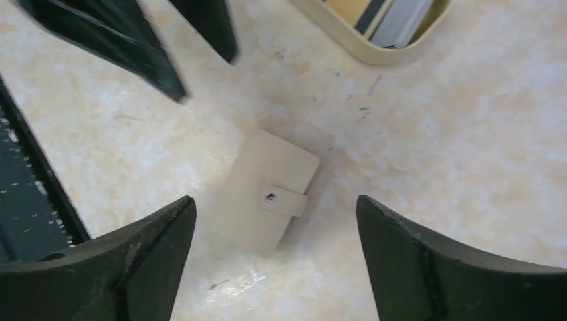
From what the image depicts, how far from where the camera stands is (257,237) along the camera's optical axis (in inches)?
10.44

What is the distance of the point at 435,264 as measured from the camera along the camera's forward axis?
7.7 cm

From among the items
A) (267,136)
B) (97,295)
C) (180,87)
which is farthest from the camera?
(267,136)

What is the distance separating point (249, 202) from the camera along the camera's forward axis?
267 millimetres

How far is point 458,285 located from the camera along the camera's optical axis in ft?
0.219

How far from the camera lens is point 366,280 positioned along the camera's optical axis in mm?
287

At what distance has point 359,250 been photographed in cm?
28.8

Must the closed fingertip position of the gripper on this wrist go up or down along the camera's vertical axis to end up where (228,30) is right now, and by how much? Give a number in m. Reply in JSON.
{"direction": "up", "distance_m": 0.098}

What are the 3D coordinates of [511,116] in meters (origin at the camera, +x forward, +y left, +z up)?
(0.288, -0.230, 0.047)

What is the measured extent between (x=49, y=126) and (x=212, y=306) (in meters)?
0.257

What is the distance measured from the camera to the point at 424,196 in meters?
0.288

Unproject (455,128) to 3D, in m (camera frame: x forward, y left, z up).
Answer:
(0.289, -0.173, 0.035)

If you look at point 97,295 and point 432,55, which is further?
point 432,55

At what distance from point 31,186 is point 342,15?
1.187 ft

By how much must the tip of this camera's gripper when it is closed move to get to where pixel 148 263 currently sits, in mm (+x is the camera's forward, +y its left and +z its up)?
(-52, 42, -14)

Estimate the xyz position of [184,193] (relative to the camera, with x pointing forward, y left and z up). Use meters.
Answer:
(0.296, 0.102, -0.032)

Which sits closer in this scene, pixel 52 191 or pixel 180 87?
pixel 180 87

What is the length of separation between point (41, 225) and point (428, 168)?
40.2 centimetres

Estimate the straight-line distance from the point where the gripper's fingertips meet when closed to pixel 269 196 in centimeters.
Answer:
11.8

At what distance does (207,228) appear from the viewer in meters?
0.294

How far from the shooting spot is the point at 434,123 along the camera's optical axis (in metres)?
0.290

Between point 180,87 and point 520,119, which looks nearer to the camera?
point 180,87

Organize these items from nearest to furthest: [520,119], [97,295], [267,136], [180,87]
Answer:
[97,295] → [180,87] → [267,136] → [520,119]

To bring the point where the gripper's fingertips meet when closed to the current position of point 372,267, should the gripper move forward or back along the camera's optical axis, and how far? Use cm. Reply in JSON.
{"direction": "back", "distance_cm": 2.0}

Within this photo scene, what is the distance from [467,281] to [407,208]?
0.240 meters

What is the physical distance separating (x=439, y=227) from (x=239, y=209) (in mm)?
199

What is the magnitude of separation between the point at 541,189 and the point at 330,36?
262 millimetres
